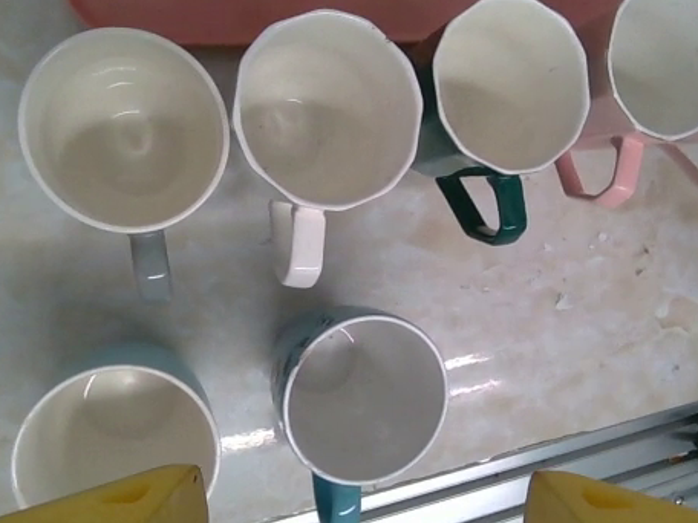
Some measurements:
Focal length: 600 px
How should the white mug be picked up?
Grip it gently by the handle or rim, since it looks breakable.
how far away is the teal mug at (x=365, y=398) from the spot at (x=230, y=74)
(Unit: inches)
8.1 inches
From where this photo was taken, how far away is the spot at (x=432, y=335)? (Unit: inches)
15.8 inches
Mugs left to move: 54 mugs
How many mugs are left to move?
54 mugs
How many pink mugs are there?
Just one
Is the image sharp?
Slightly soft and grainy
